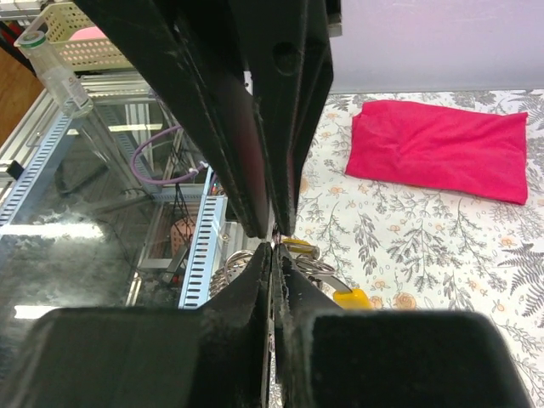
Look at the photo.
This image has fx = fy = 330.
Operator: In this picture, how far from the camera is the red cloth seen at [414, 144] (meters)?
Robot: 0.588 m
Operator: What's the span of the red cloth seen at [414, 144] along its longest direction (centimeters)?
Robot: 29.5 cm
